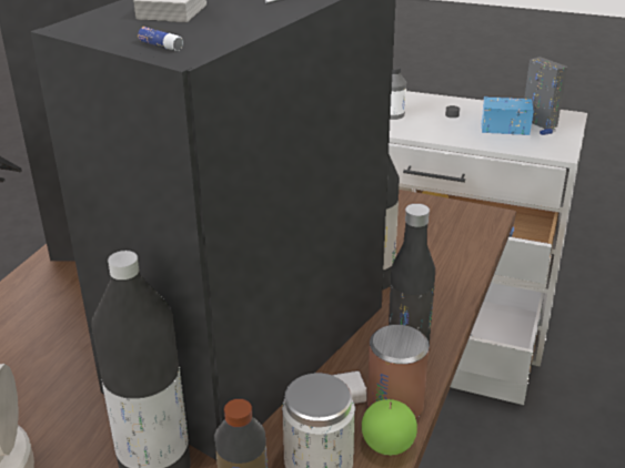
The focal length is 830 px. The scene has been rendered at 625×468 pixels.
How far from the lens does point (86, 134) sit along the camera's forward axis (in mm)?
876

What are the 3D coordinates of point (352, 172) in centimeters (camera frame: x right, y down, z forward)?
(5.2, -8.0, 107.1)

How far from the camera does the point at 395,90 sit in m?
2.267

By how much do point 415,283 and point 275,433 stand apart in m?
0.270

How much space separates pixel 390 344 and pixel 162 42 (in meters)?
0.476

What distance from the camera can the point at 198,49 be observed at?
798mm

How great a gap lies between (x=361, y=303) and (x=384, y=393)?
0.637 ft

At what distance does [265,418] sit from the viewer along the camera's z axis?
3.545 feet

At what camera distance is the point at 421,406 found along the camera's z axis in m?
1.080

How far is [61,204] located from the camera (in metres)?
1.333

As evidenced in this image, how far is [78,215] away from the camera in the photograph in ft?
3.142

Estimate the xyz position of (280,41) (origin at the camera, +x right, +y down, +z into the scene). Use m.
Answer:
(-0.033, -0.200, 0.853)

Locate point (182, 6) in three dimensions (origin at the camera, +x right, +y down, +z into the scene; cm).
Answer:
(-13.6, -24.0, 85.8)

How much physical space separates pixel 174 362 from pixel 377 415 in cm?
26.3

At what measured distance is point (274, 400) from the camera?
1086 mm

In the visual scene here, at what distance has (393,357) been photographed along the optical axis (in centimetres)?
102.2

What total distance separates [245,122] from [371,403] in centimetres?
43.6
